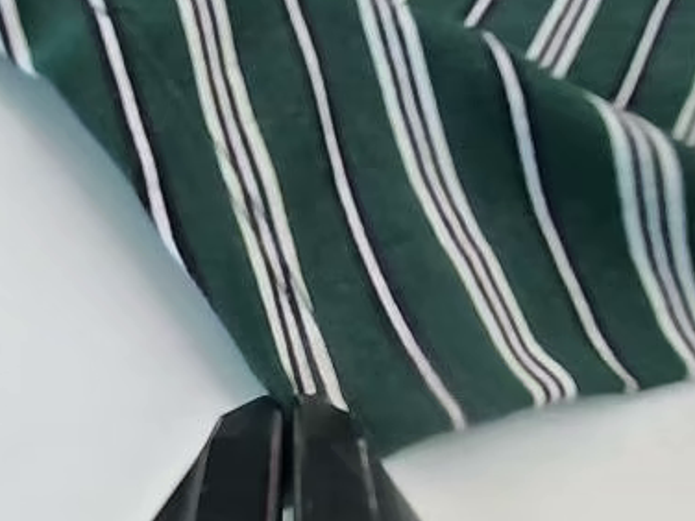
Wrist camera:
Q: For this image, is the camera closer to pixel (15,359) or not, when compared with pixel (662,451)? (yes/no)
A: Yes.
Q: distance from camera to pixel (226,181)? Measure in m.
A: Close to 0.115 meters.
Q: What's the camera's distance to pixel (276,154)? Measure in m.
A: It's about 0.122 meters away.
Q: Determine the distance from pixel (111,143) to pixel (276,154). Measure in m.
A: Roughly 0.033 meters.
Q: Is pixel (111,143) nearer to the point the photo was taken from than pixel (657,60)? (yes/no)
A: Yes.
